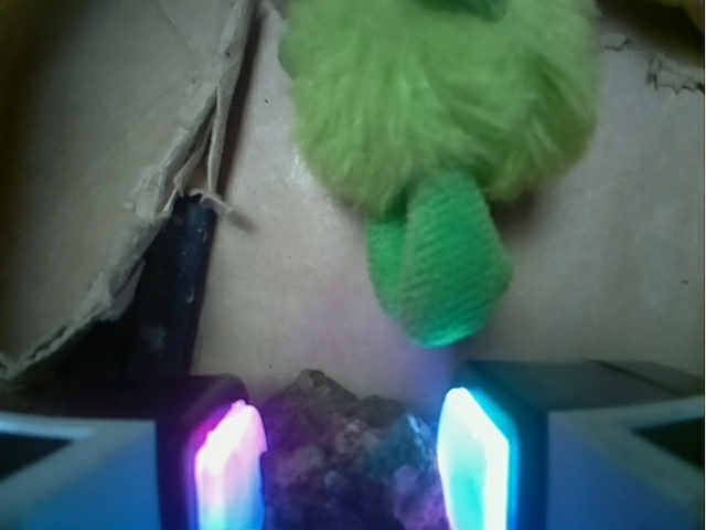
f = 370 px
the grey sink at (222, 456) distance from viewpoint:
Not in view
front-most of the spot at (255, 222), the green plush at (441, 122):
The green plush at (441, 122)
